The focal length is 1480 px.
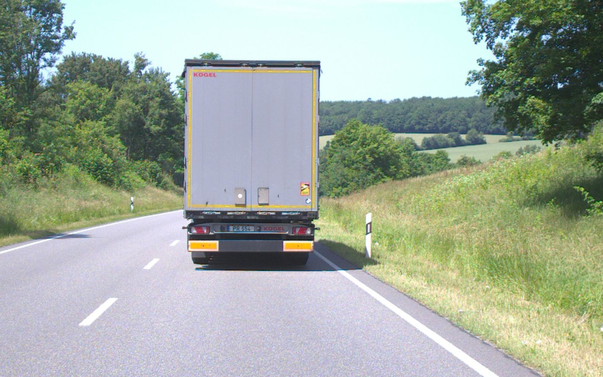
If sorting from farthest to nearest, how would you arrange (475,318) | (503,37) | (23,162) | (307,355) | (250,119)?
(23,162) > (503,37) > (250,119) > (475,318) > (307,355)

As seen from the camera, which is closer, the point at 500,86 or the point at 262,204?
the point at 262,204

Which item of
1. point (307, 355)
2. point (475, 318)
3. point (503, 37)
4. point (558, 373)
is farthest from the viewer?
point (503, 37)

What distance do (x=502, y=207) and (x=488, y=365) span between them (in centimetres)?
3230

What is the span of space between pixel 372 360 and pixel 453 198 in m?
39.4

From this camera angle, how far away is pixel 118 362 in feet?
43.0

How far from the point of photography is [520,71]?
3941 cm

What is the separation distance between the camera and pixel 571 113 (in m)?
35.8

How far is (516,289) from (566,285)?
7.54 ft

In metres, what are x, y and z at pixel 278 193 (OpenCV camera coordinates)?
(-0.42, 0.08, 27.05)

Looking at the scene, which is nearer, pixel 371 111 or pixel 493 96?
pixel 371 111

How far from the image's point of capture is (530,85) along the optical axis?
39.8 meters

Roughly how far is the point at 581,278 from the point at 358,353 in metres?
7.79

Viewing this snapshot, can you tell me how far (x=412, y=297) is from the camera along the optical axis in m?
21.5

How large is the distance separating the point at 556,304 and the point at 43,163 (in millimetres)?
60876

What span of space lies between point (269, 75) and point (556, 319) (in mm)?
10280

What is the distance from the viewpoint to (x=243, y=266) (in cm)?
2959

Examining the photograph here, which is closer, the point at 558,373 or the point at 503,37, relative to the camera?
the point at 558,373

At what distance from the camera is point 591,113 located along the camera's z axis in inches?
1409

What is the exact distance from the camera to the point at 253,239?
1114 inches

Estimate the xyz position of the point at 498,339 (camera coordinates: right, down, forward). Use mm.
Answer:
(2022, 1543, 15266)

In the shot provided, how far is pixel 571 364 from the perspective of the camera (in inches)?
499

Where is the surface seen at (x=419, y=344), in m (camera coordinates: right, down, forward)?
(1.19, 1.56, 14.98)
